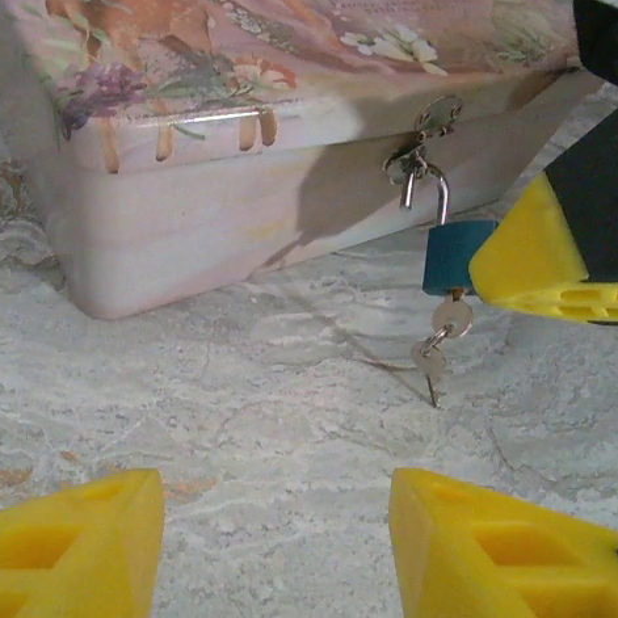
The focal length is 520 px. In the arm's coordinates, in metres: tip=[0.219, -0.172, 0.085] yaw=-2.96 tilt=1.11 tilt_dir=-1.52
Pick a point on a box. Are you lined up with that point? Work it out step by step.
Box: pixel (202, 135)
Spot straight below the gripper: (213, 569)
Offset right in the image ≈ -0.022 m
Offset up in the image ≈ 0.086 m
Image right, in the arm's axes = (cos(yaw), sin(yaw)) = (cos(-2.96), sin(-2.96)) = (-0.984, -0.181)
Image up, in the arm's axes = (-sin(yaw), cos(yaw)) = (0.181, -0.984)
Move = offset right · image right + offset up · image up = -0.022 · (-0.984, -0.181) + 0.086 · (0.181, -0.984) = (0.037, -0.081) m
New position = tip + move = (0.219, -0.172) + (0.037, -0.081) = (0.256, -0.253) m
Length of the move = √(0.037² + (-0.081)²) = 0.089 m
Lined up (within 0.02 m)? 0.089 ≥ 0.02, so no
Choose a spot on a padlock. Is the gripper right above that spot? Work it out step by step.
Padlock: pixel (453, 244)
Spot straight below the gripper: (213, 569)
Offset right in the image ≈ 0.069 m
Offset up in the image ≈ 0.096 m
Image right, in the arm's axes = (cos(yaw), sin(yaw)) = (cos(-2.96), sin(-2.96)) = (-0.984, -0.181)
Image up, in the arm's axes = (-sin(yaw), cos(yaw)) = (0.181, -0.984)
Move = offset right · image right + offset up · image up = 0.069 · (-0.984, -0.181) + 0.096 · (0.181, -0.984) = (-0.051, -0.107) m
New position = tip + move = (0.219, -0.172) + (-0.051, -0.107) = (0.168, -0.279) m
Length of the move = √((-0.051)² + (-0.107)²) = 0.119 m
Lined up (within 0.02 m)? 0.119 ≥ 0.02, so no
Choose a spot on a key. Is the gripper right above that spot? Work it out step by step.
Key: pixel (429, 361)
Spot straight below the gripper: (213, 569)
Offset right in the image ≈ 0.084 m
Offset up in the image ≈ 0.080 m
Image right, in the arm's axes = (cos(yaw), sin(yaw)) = (cos(-2.96), sin(-2.96)) = (-0.984, -0.181)
Image up, in the arm's axes = (-sin(yaw), cos(yaw)) = (0.181, -0.984)
Move = offset right · image right + offset up · image up = 0.084 · (-0.984, -0.181) + 0.080 · (0.181, -0.984) = (-0.068, -0.094) m
New position = tip + move = (0.219, -0.172) + (-0.068, -0.094) = (0.151, -0.266) m
Length of the move = √((-0.068)² + (-0.094)²) = 0.116 m
Lined up (within 0.02 m)? 0.116 ≥ 0.02, so no
